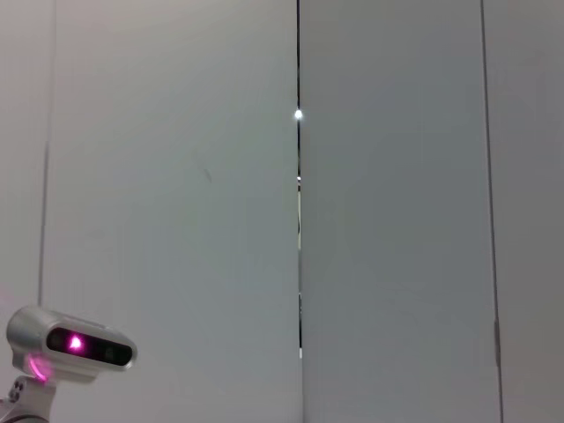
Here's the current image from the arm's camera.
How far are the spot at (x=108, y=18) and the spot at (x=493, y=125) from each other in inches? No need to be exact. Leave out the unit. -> 23
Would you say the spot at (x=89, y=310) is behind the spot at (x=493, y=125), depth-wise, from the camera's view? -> Yes.
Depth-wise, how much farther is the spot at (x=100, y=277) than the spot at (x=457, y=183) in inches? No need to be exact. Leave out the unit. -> 5
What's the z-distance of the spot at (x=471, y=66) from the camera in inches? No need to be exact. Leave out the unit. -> 27
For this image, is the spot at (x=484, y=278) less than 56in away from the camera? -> Yes.
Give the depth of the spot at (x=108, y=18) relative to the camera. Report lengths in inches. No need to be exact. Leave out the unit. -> 33
